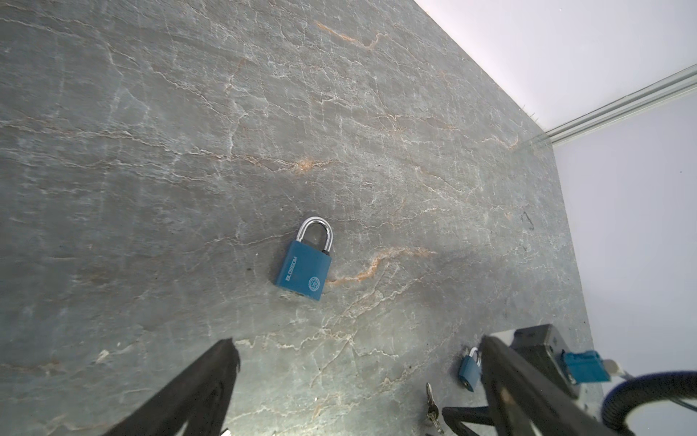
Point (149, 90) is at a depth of 173 mm.
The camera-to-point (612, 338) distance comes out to 510 mm.
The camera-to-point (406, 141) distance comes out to 321 mm.
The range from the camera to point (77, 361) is 127 mm.
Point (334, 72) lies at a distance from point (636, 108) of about 775 mm.
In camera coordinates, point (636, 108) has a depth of 588 mm.
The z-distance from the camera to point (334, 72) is 277 mm.
